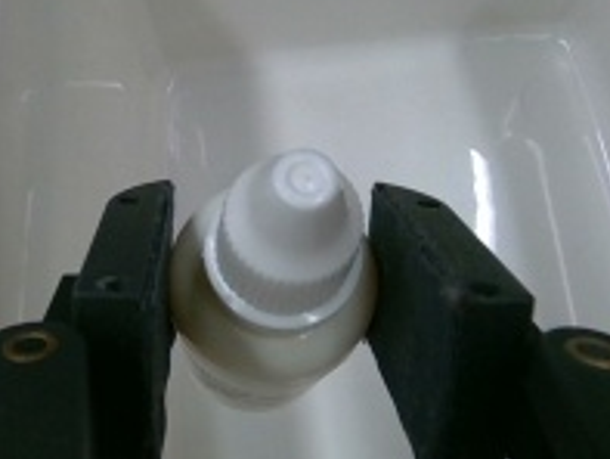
Looking through the camera, the small white bottle near x=270, y=280 is about eighty-three millimetres away.
Looking through the camera, pixel x=506, y=358 is about seventy-seven millimetres away.
Looking through the camera, pixel x=366, y=262 is about ninety-six millimetres away.
Looking through the camera, pixel x=209, y=333 is about ninety millimetres away.
Looking through the camera, pixel x=599, y=305 is about two hundred twenty-six millimetres away.
Looking through the camera, pixel x=85, y=103 is about one hundred fifty-five millimetres away.
Straight-line distance, pixel x=599, y=305 to the small white bottle near x=270, y=280: one hundred seventy-two millimetres.
The scene depth at pixel x=425, y=178 is two hundred thirty-five millimetres.
